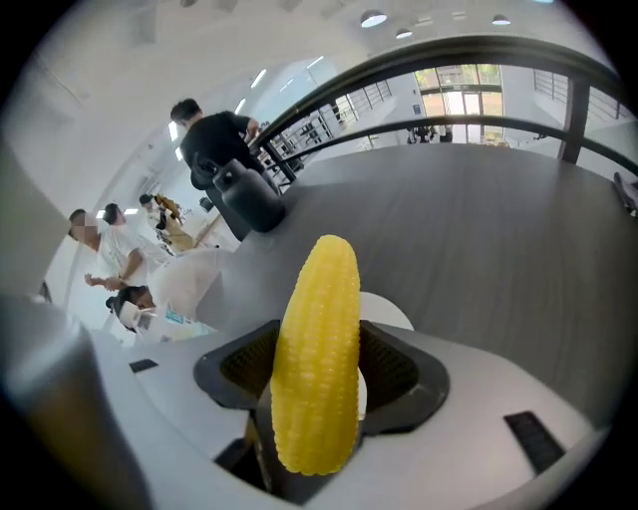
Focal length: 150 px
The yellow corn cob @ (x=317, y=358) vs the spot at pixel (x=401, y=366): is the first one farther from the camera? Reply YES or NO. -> YES
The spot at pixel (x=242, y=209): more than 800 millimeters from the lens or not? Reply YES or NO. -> NO
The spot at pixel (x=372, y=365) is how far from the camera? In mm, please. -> 84 millimeters or so.
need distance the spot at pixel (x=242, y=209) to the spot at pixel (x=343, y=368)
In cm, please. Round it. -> Looks like 44 centimeters.
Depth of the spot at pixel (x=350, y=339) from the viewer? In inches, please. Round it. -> Its depth is about 4 inches.
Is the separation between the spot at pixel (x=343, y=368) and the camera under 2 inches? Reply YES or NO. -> NO
